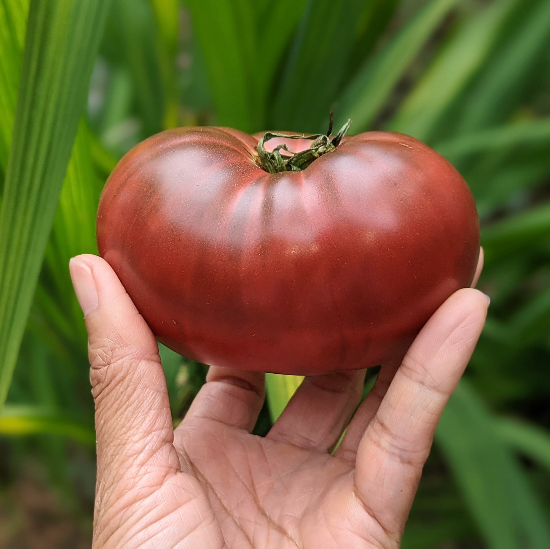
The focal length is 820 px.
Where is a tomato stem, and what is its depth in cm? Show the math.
Position in the image: (299, 157)
Endpoints: (259, 162), (345, 133)
Span in the image = √((345 - 259)² + (162 - 133)²) = 91 px
Physical span ≈ 2.8 cm
Distance from the camera = focal length × physical span / span in the image = 820 × 2.8 / 91 = 25.2 cm
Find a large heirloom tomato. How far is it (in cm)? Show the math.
Position in the image: (287, 245)
Endpoints: (97, 237), (477, 254)
Span in the image = √((477 - 97)² + (254 - 237)²) = 380 px
Physical span ≈ 11.1 cm
Distance from the camera = focal length × physical span / span in the image = 820 × 11.1 / 380 = 24.0 cm
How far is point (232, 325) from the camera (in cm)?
23.7
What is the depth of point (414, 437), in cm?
26.4
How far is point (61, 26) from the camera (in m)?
0.232
